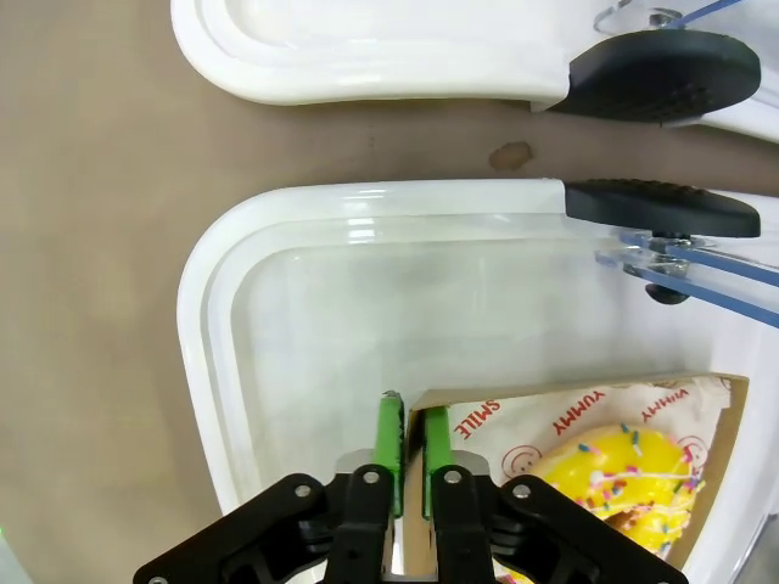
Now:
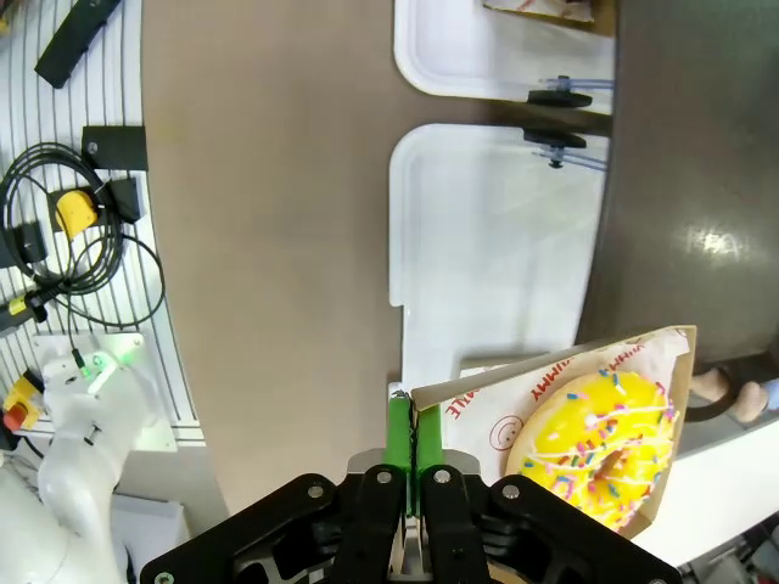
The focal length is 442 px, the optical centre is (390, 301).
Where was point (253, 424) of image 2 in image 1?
out of view
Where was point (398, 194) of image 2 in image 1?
[211, 392]
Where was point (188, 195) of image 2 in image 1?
out of view
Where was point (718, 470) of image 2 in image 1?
out of view
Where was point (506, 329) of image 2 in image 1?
out of view
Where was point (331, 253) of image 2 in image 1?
[143, 482]
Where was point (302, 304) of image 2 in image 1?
[127, 549]
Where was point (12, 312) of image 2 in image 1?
out of view
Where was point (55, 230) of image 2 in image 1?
out of view
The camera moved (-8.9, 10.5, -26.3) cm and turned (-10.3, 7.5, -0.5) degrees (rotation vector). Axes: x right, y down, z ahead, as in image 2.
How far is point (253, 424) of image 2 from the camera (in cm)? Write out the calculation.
In image 1: out of view, so can't triangulate
Depth ≈ 51.7 cm
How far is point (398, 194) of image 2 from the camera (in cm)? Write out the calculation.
In image 1: (211, 392)
Lens distortion: too large to triangulate
Depth ≈ 40.0 cm
